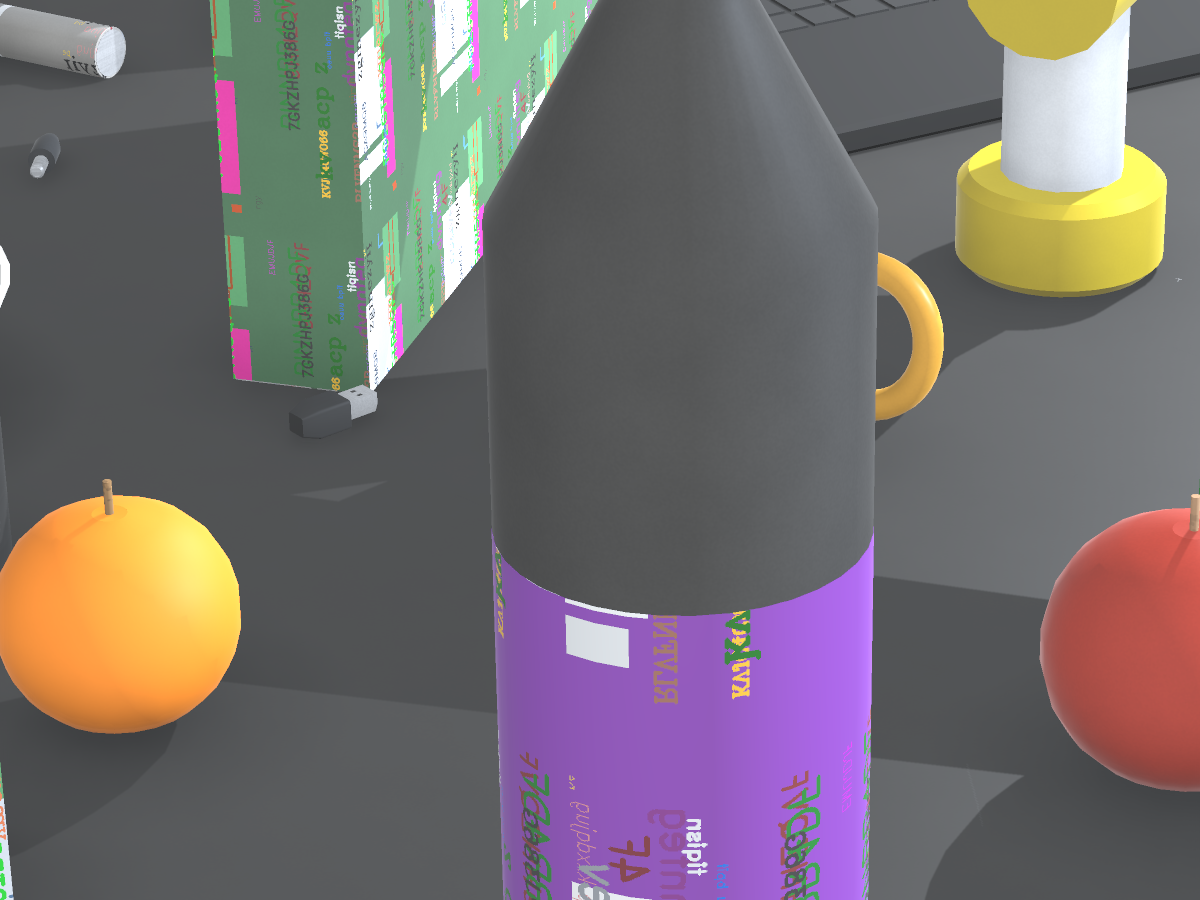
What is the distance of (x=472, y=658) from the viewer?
1.187m

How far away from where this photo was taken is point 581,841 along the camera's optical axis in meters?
0.923

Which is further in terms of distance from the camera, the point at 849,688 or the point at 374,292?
the point at 374,292

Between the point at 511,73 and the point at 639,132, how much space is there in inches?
23.88

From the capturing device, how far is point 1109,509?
4.151 ft

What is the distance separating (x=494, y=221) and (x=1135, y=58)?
2.443 feet

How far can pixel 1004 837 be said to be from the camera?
109.4 centimetres

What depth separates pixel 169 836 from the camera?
1101mm

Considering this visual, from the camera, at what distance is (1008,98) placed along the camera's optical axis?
140.5 centimetres

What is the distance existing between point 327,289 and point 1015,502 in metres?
0.241

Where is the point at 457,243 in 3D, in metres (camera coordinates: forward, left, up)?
(1.419, 0.050, 0.073)

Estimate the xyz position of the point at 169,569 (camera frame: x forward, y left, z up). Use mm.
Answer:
(1121, 120, -33)

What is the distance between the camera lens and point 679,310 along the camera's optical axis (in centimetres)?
85.5

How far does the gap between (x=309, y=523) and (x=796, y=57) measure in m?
0.406

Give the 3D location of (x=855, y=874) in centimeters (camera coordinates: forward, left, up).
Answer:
(94.8, -6.0, -10.0)

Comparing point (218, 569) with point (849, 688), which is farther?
point (218, 569)

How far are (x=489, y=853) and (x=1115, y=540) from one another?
0.191m

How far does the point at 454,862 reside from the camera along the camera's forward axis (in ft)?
3.567

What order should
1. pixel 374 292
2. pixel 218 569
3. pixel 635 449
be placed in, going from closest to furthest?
pixel 635 449 → pixel 218 569 → pixel 374 292

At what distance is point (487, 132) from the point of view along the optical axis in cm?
143.7

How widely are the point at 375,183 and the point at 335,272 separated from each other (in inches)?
1.27

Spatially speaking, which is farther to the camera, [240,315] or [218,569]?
[240,315]

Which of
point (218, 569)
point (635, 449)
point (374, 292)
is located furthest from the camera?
point (374, 292)
